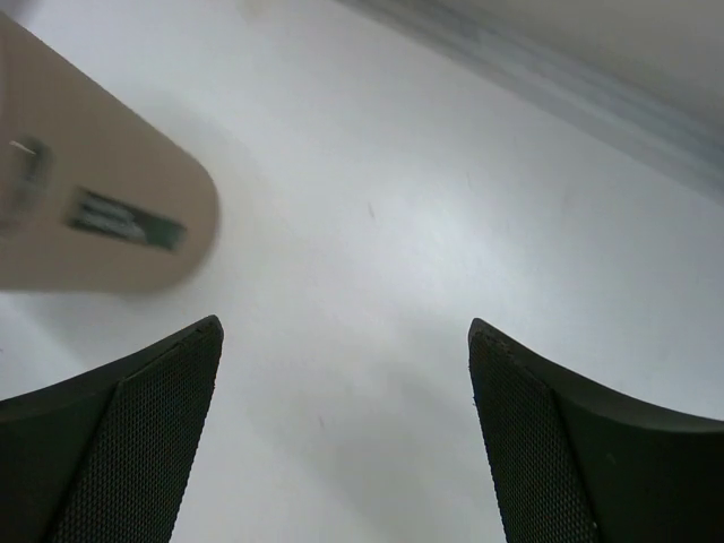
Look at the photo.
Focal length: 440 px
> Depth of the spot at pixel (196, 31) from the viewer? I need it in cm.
50
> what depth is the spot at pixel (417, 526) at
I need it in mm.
386
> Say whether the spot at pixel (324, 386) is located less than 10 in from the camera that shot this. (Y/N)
N
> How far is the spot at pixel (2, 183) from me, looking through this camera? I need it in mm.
218
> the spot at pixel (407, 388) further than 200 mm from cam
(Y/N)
Y
